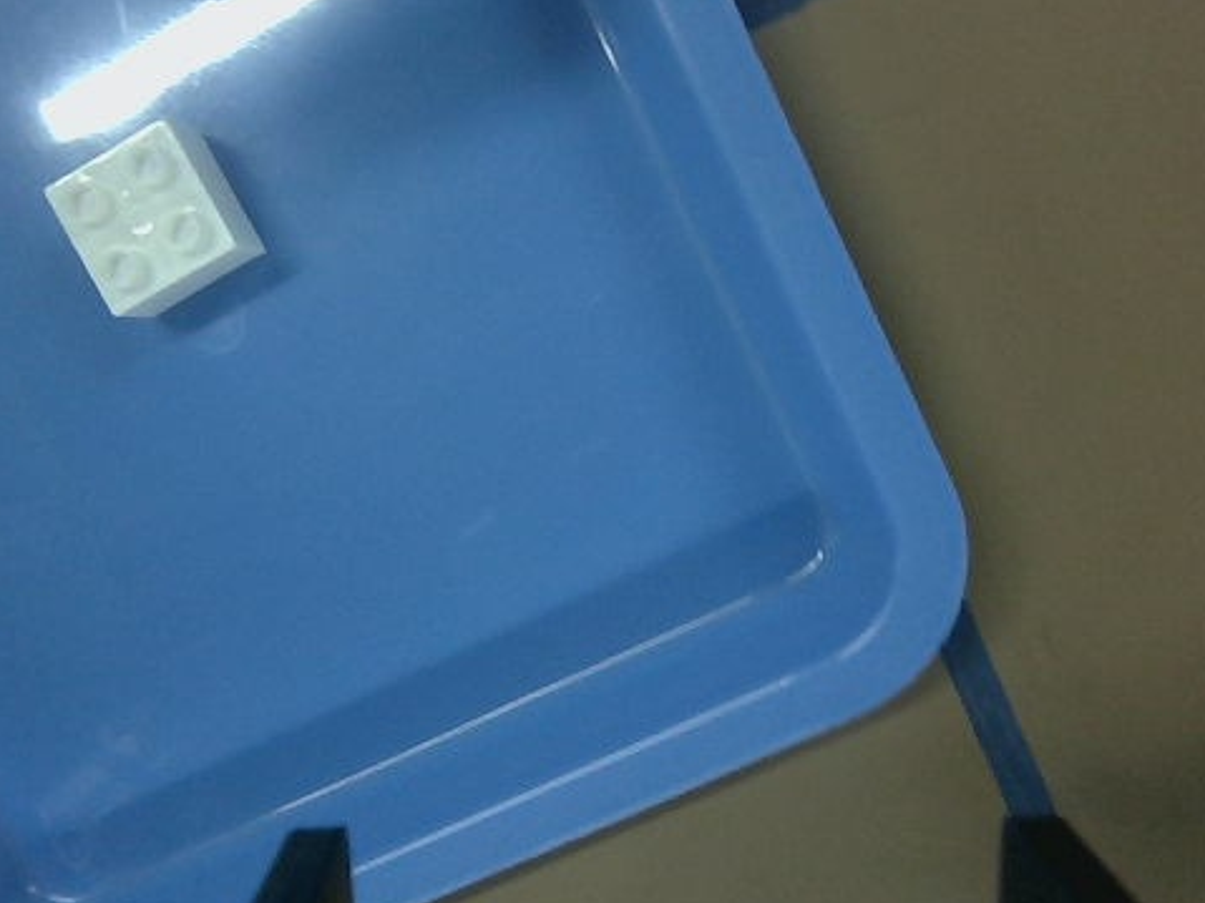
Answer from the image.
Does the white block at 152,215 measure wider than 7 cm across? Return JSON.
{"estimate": false}
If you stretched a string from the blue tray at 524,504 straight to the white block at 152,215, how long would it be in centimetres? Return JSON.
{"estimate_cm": 10.2}
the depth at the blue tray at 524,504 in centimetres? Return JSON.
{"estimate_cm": 27.0}
